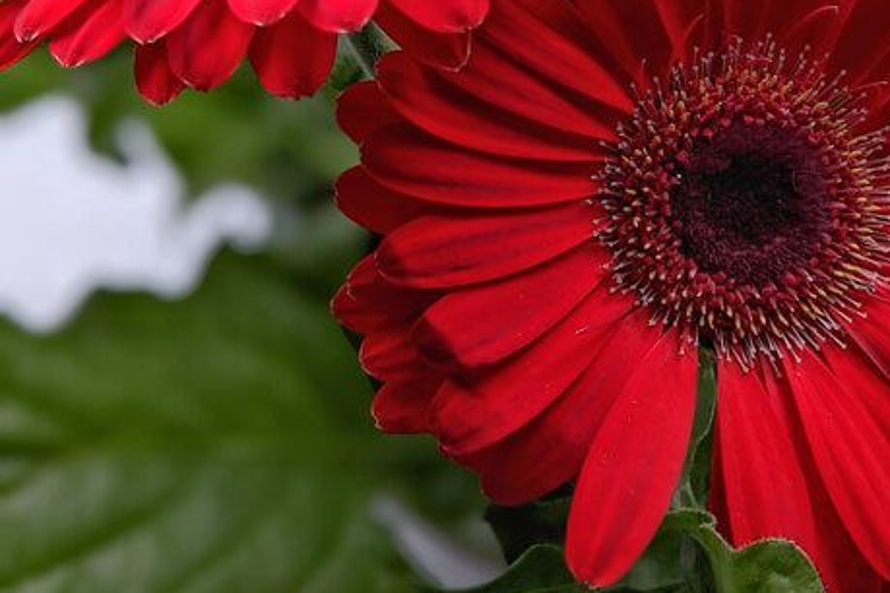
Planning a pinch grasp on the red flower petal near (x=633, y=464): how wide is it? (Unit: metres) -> 0.009
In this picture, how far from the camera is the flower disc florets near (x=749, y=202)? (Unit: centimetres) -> 28.2
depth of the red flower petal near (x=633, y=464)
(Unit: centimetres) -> 25.2
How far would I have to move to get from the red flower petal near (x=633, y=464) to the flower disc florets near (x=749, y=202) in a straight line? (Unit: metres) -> 0.040
